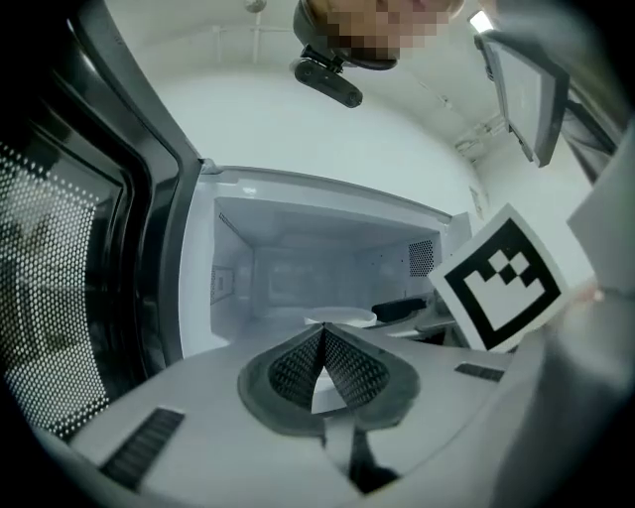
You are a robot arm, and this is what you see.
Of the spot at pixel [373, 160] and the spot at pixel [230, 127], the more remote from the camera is the spot at pixel [373, 160].
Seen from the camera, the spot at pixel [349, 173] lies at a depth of 845 mm.
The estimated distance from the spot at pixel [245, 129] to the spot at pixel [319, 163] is 509 mm.
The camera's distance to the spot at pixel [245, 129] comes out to 697 mm.
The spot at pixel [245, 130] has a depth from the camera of 696 mm.
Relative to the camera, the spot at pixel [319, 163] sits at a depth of 798 mm.
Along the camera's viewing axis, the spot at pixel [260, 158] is 703 mm out.
